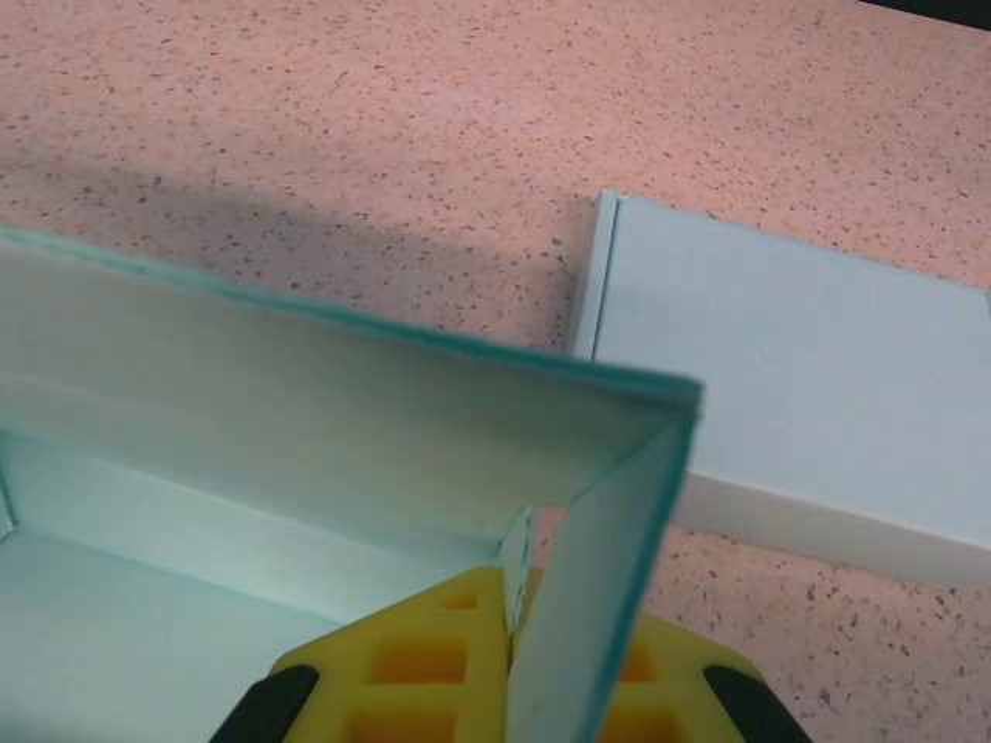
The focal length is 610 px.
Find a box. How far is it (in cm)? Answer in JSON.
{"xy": [844, 367], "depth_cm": 19.9}
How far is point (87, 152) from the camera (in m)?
0.254
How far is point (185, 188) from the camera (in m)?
0.252
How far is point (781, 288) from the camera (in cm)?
21.1
